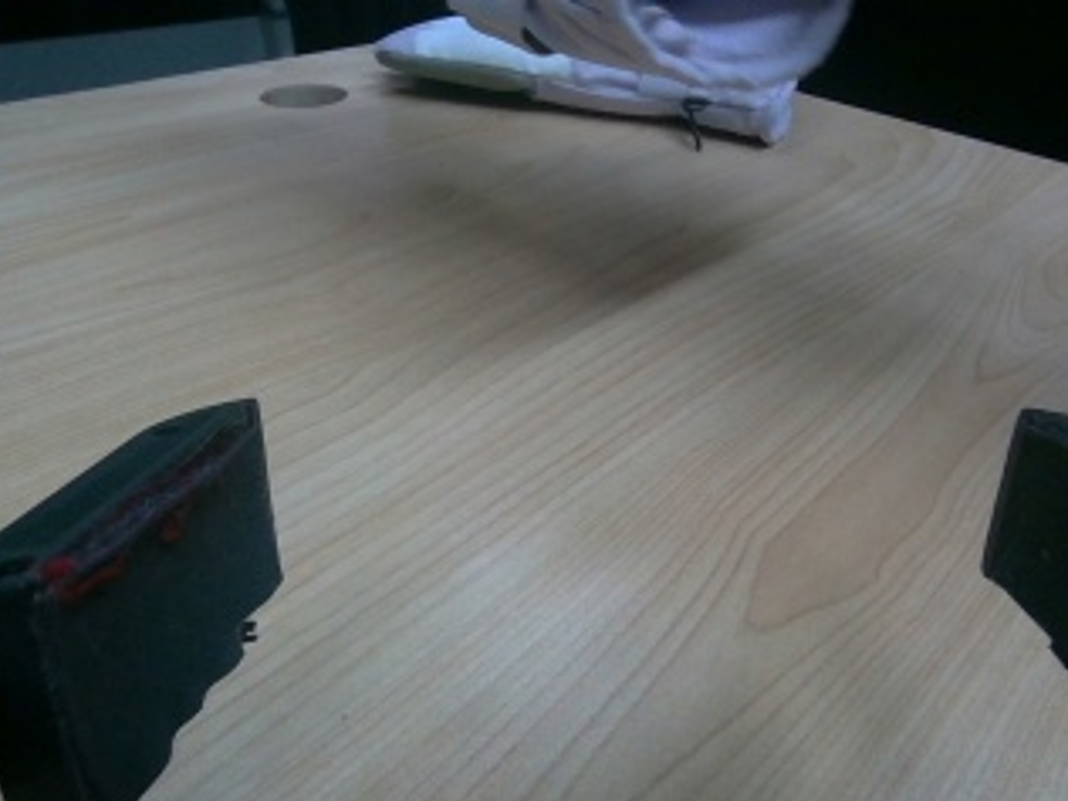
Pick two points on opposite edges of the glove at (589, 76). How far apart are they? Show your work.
Physical size ≈ 23.4 cm
Edge pixels: (388, 38), (793, 116)
Size in the image = sqrt((793 - 388)^2 + (116 - 38)^2) = 412 px
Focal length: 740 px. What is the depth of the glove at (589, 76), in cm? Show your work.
Depth = focal length * physical size / size in the image = 740 * 23.4 / 412 = 42.0 cm
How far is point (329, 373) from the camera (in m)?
0.216
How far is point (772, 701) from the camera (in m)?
0.140
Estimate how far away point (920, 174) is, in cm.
36.8
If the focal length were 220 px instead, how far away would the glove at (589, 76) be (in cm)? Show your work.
Depth = focal length * physical size / size in the image = 220 * 23.4 / 412 = 12.5 cm
